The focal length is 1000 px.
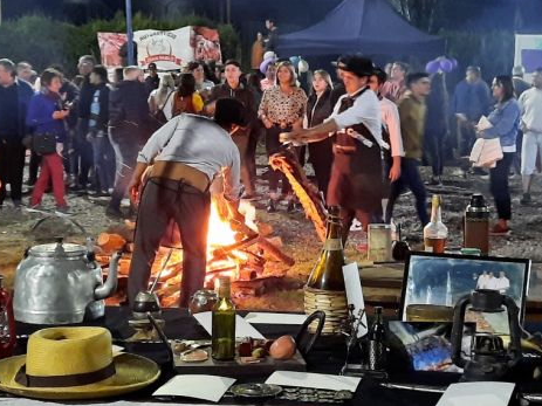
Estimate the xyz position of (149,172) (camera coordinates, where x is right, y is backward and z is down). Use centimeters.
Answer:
(-67, -547, -17)

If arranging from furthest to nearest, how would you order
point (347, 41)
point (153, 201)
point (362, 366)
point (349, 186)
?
point (347, 41) → point (349, 186) → point (153, 201) → point (362, 366)

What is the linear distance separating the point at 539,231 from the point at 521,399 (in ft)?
22.2

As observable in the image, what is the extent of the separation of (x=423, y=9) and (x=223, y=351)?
7924 mm

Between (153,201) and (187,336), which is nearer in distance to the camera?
(187,336)

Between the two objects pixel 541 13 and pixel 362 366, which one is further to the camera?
pixel 541 13

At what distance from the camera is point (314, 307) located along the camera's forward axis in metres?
2.55

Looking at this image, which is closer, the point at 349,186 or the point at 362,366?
the point at 362,366

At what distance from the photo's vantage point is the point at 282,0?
32.0 ft

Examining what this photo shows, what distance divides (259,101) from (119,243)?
3126 mm

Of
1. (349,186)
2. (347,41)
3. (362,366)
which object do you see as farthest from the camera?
(347,41)

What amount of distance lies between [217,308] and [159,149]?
116 inches

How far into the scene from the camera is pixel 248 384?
218 centimetres

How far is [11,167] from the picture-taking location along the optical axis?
30.4 feet

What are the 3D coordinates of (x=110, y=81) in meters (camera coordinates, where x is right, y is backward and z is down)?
(-1.47, -9.17, -1.12)

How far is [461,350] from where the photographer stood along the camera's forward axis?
7.30ft

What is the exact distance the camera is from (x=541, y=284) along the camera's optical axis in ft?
11.7

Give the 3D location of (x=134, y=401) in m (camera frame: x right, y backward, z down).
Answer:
(-0.29, -2.09, 0.42)

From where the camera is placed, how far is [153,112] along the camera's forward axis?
9.20 metres

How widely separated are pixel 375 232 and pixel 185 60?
5.79 metres

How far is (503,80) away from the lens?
8.42 meters

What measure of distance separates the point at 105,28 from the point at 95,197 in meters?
1.61

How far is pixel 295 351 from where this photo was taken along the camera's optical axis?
2.36 metres
